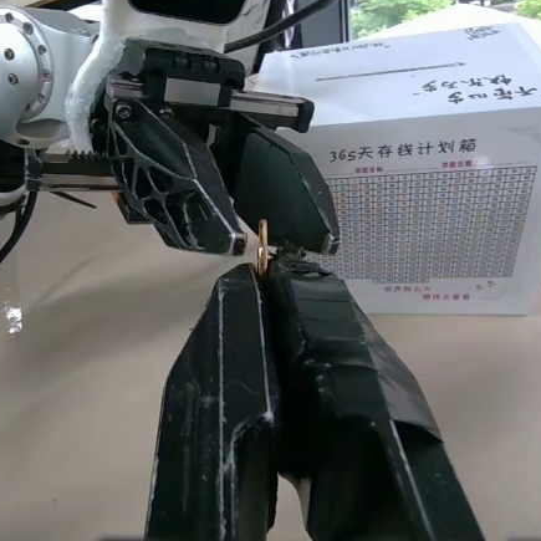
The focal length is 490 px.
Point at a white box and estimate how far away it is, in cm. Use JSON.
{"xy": [444, 180], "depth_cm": 24.9}
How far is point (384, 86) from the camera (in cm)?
26.9
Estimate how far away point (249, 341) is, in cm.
6.6
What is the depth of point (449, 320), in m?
0.30
